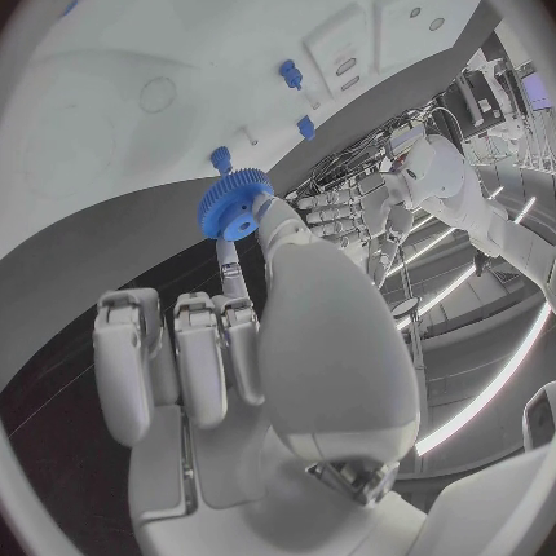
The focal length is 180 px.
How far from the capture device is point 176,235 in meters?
0.315

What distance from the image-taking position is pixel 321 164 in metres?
0.519

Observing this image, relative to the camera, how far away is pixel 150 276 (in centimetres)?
60.8

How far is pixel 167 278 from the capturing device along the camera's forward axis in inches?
26.21

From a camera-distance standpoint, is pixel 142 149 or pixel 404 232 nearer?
pixel 142 149

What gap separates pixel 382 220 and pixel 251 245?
79.0 cm

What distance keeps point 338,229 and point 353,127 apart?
0.779ft

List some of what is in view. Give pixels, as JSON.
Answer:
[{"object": "gear", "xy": [233, 208]}, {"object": "board", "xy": [102, 107]}]

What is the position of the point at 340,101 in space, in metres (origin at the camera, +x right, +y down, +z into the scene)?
(0.089, -0.201, 0.189)

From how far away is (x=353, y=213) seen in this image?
0.898 ft

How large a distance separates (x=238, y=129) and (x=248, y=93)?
0.043 metres

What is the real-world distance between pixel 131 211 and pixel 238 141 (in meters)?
0.136

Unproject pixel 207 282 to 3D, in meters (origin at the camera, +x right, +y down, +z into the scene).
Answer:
(-0.338, 0.018, 0.797)

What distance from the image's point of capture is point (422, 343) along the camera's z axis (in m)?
2.588

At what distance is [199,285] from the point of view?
770 millimetres

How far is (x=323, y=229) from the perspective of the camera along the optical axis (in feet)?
0.962

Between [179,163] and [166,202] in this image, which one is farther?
[166,202]

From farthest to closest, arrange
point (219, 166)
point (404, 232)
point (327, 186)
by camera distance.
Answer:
point (327, 186) > point (404, 232) > point (219, 166)
